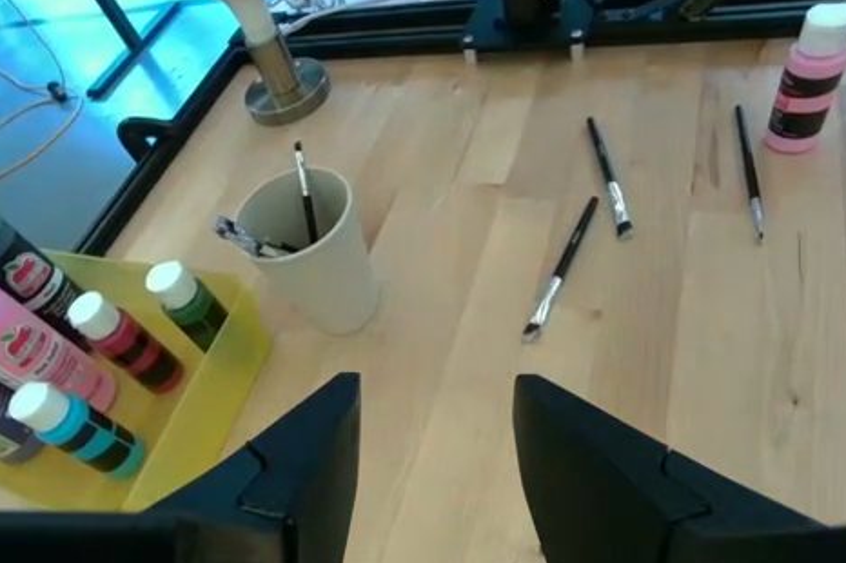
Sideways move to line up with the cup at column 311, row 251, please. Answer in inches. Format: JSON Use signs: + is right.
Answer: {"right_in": -2.1}
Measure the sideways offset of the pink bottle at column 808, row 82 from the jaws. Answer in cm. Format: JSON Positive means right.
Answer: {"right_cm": 27.2}
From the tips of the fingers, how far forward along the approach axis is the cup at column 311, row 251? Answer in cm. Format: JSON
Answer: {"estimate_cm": 24.9}
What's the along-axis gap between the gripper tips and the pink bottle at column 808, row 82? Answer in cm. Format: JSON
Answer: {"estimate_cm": 31.5}
